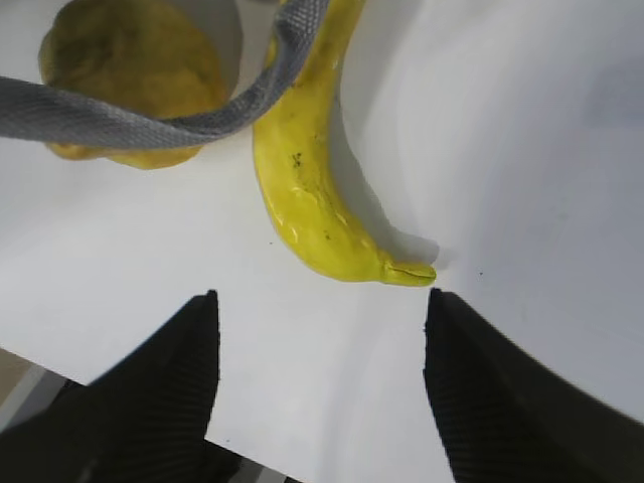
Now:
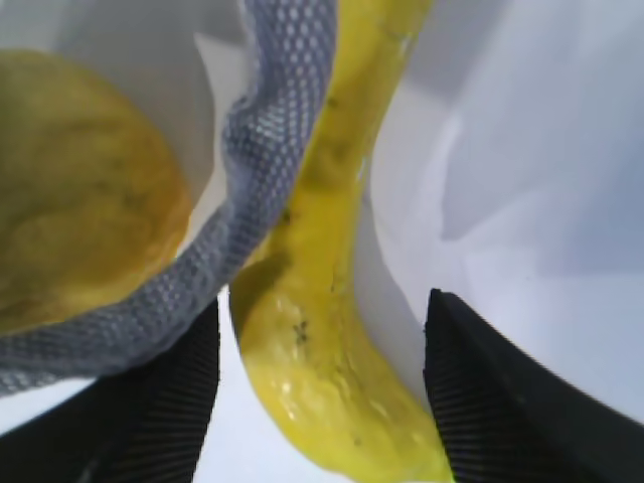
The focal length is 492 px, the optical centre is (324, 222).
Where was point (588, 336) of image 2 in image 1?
[472, 190]
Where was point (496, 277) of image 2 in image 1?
[417, 152]
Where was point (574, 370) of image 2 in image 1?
[464, 214]
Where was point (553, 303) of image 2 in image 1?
[451, 168]
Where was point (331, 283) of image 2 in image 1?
[315, 130]
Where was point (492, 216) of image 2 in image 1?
[414, 111]
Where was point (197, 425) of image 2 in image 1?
on the gripper
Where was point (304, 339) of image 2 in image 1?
[298, 164]
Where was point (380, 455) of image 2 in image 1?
[341, 249]
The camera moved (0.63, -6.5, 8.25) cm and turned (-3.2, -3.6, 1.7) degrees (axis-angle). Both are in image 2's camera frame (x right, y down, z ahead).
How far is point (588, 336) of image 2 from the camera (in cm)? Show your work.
In image 1: (472, 190)
Lens distortion: small
Without the rotation = (472, 190) rotated by (3.2, 3.6, -1.7) degrees = (506, 156)
Disparity in y = 156 - 336 = -180 px
Pixels from centre = 156 - 222 = -66 px
Depth = (focal length * move down - pixels from centre * move ahead) / disparity = (492 * (-6.5) - (-66) * 8.25) / (-180) = (-3198 - (-544.5)) / (-180) = -2653.5 / (-180) = 14.7 cm
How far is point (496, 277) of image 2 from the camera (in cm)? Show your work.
In image 1: (417, 152)
Lens distortion: small
Without the rotation = (417, 152) rotated by (3.2, 3.6, -1.7) degrees = (448, 119)
Disparity in y = 119 - 277 = -158 px
Pixels from centre = 119 - 222 = -103 px
Depth = (focal length * move down - pixels from centre * move ahead) / disparity = (492 * (-6.5) - (-103) * 8.25) / (-158) = (-3198 - (-849.75)) / (-158) = -2348.25 / (-158) = 14.9 cm
